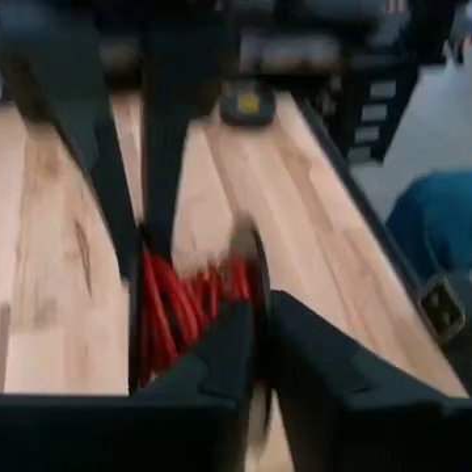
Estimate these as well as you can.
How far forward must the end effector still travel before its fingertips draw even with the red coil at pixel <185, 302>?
1.1 cm
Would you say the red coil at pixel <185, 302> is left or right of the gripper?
Left
